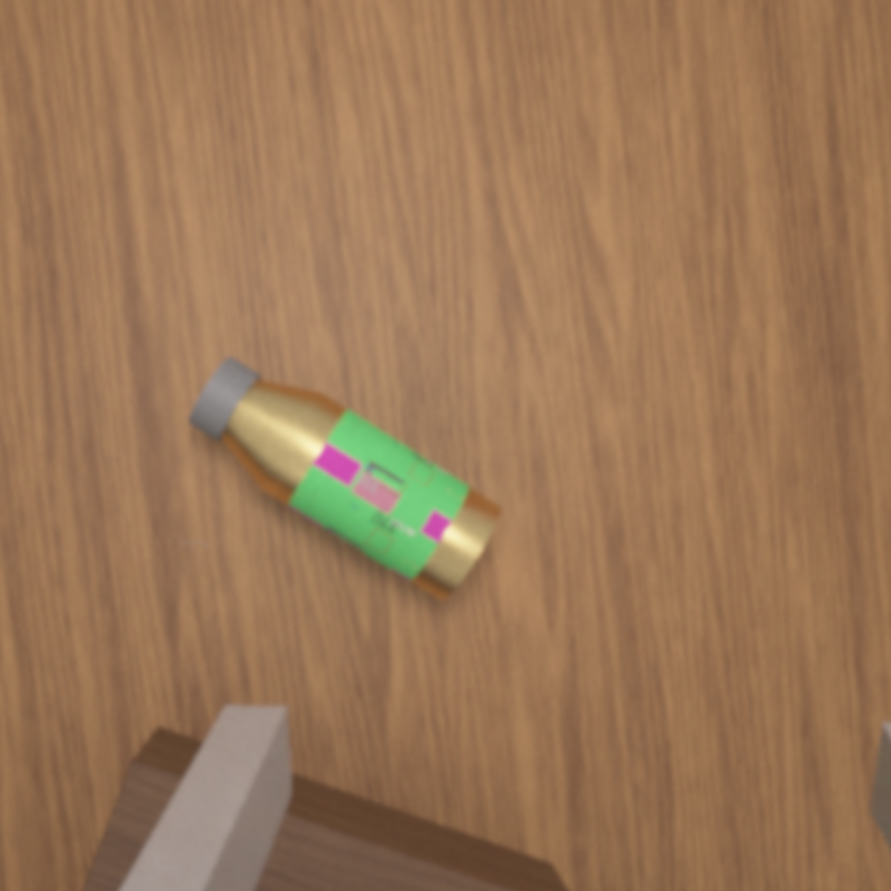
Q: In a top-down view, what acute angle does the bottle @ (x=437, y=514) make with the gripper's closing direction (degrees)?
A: 31
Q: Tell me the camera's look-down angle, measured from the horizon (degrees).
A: 83
